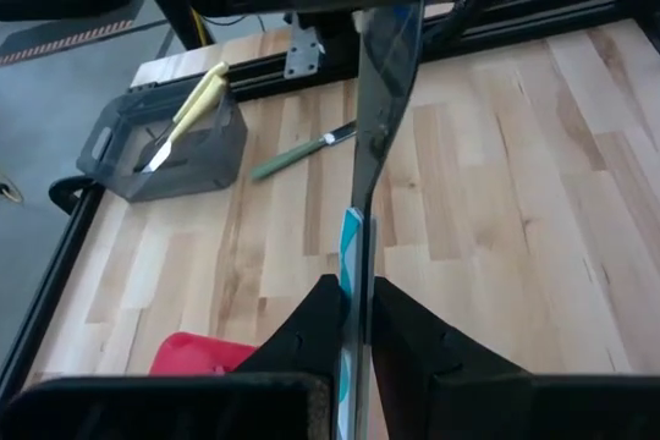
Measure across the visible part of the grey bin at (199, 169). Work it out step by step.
Actual size ≈ 21.5 cm
Edge pixels: (82, 152), (246, 128)
Size in pixels = sqrt((246 - 82)^2 + (152 - 128)^2) = 166 px
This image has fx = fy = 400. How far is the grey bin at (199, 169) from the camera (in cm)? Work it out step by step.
Depth = focal length * actual size / size in pixels = 400 * 21.5 / 166 = 51.8 cm
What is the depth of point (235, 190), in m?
0.506
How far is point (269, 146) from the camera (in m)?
0.534
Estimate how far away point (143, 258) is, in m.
0.486
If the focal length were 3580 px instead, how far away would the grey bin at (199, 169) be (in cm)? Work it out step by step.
Depth = focal length * actual size / size in pixels = 3580 * 21.5 / 166 = 463.7 cm
